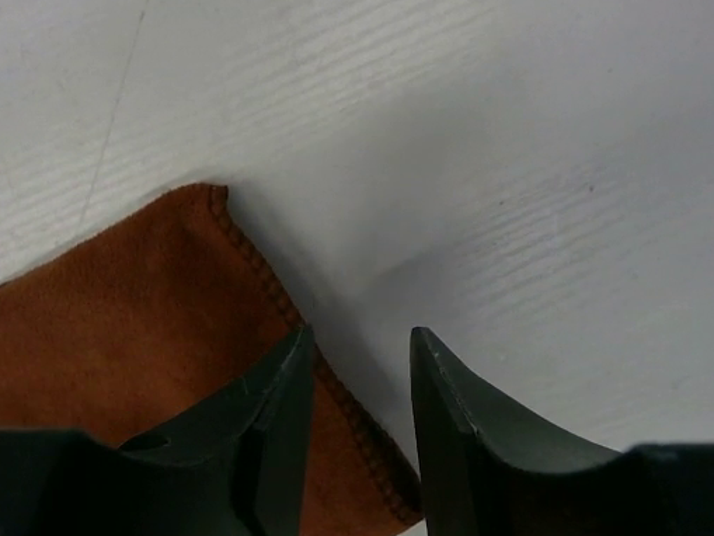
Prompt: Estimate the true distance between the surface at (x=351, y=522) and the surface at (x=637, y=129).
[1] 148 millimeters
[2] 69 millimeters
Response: 1

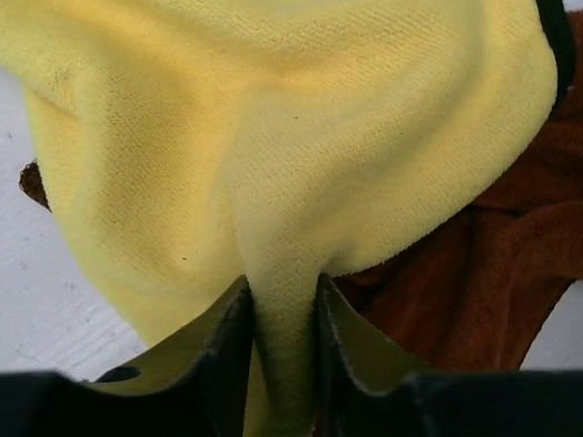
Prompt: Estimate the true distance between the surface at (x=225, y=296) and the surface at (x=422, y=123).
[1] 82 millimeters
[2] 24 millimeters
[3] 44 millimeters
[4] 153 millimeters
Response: 1

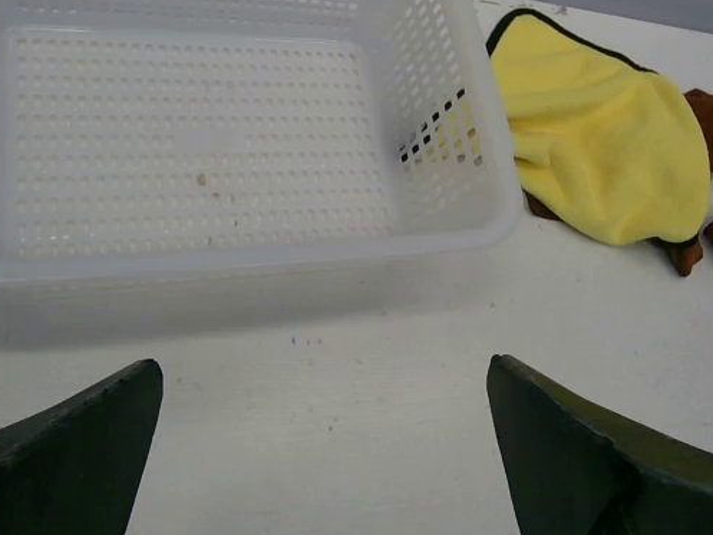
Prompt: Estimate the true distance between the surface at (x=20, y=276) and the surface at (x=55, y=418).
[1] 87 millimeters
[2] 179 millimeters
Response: 2

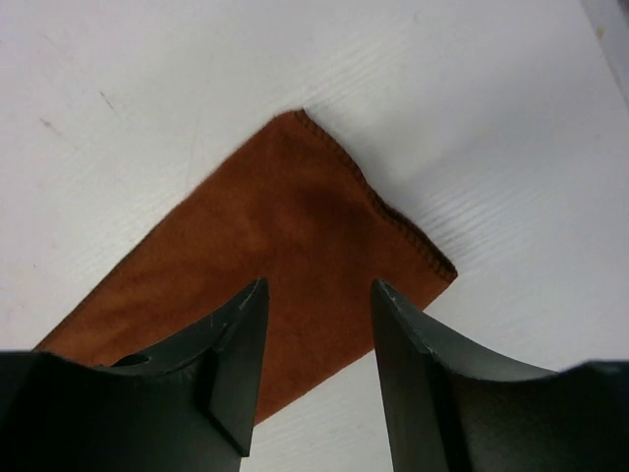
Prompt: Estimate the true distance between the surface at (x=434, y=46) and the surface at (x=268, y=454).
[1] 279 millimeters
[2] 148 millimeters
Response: 1

